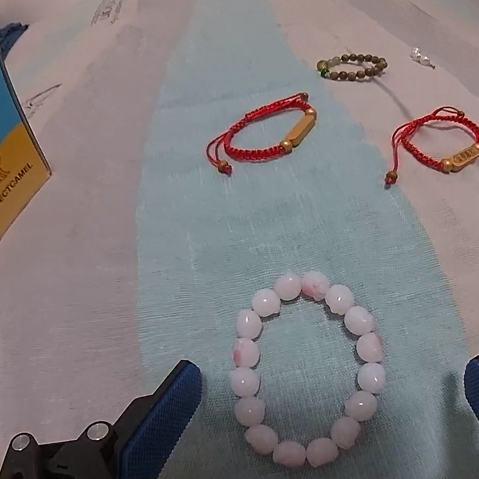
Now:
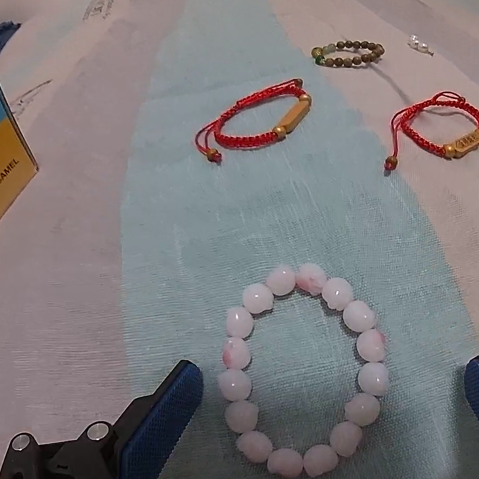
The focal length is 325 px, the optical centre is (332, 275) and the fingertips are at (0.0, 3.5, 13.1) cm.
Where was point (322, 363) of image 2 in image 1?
[323, 364]
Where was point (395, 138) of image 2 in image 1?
[395, 152]
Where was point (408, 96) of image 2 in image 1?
[409, 110]
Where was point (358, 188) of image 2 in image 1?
[360, 200]
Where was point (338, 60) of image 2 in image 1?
[343, 73]
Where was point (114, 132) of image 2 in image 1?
[126, 140]
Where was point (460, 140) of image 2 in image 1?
[457, 155]
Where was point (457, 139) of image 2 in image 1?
[455, 154]
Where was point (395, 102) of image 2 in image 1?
[396, 116]
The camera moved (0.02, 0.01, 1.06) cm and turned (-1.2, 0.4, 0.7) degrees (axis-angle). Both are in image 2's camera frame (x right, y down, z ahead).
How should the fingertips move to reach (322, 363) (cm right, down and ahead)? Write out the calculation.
Match in image 1: (323, 364)
Lens distortion: small
With the camera's turn undone = (323, 364) rotated by (1.2, -0.4, -0.7) degrees = (322, 357)
Parallax in y = 357 − 363 = -6 px, too small to triangulate
Depth ≈ 11.5 cm
Right of the camera = (x − centre x) × depth ÷ focal length = (322 − 332) × 11.5 ÷ 325 = -0.4 cm
Down from the camera = (y − centre y) × depth ÷ focal length = (363 − 275) × 11.5 ÷ 325 = 3.1 cm
From the fingertips = (right, down, depth) − fingertips = (-0.4, 3.1, 11.5) − (0.0, 3.5, 13.1) = (-0.4, -0.4, -1.6) cm
Between the fingers? yes
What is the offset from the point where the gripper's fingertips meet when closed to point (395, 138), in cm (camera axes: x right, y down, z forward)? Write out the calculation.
Match in image 1: (395, 152)
Lens distortion: too large to triangulate
Depth ≈ 17.0 cm
Right of the camera ≈ 3.6 cm
Down from the camera ≈ -7.8 cm
From the fingertips = (right, down, depth) − fingertips = (3.6, -7.8, 17.0) − (0.0, 3.5, 13.1) = (3.6, -11.3, 3.9) cm
Between the fingers? no
